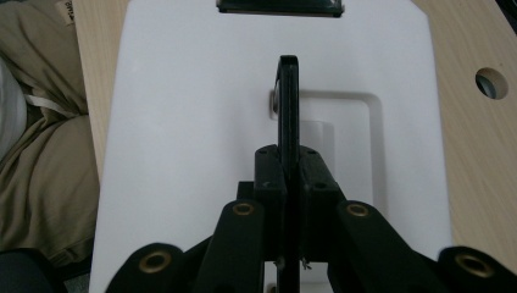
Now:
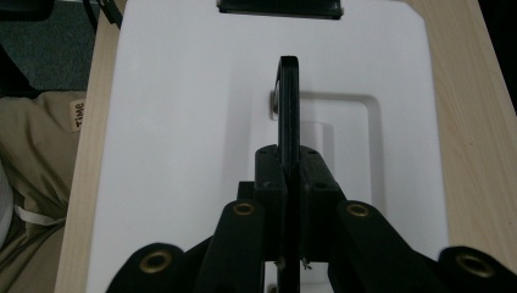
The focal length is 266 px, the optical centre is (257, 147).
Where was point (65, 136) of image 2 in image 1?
[59, 28]
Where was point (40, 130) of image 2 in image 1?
[33, 25]
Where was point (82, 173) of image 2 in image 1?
[88, 25]
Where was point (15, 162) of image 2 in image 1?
[15, 58]
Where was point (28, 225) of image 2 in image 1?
[44, 109]
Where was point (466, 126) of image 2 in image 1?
out of view
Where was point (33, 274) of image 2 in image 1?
[59, 147]
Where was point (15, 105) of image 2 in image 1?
out of view
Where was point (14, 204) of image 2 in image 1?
[24, 94]
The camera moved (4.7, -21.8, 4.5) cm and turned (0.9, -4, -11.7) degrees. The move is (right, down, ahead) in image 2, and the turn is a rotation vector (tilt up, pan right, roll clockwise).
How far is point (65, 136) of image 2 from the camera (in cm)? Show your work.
Match in image 1: (59, 28)
Lens distortion: small
Corrected for the turn = (59, 28) rotated by (-0.9, 4, 11.7) degrees = (114, 4)
Disparity in y = 4 − 136 = -132 px
Pixels from centre = 4 − 147 = -143 px
Depth = (focal length × move down − pixels from centre × move ahead) ÷ disparity = (266 × (-21.8) − (-143) × 4.5) ÷ (-132) = (-5798.8 − (-643.5)) ÷ (-132) = -5155.3 ÷ (-132) = 39.1 cm
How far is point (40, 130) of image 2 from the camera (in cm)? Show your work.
Match in image 1: (33, 25)
Lens distortion: small
Corrected for the turn = (33, 25) rotated by (-0.9, 4, 11.7) degrees = (91, -3)
Disparity in y = -3 − 130 = -133 px
Pixels from centre = -3 − 147 = -150 px
Depth = (focal length × move down − pixels from centre × move ahead) ÷ disparity = (266 × (-21.8) − (-150) × 4.5) ÷ (-133) = (-5798.8 − (-675)) ÷ (-133) = -5123.8 ÷ (-133) = 38.5 cm
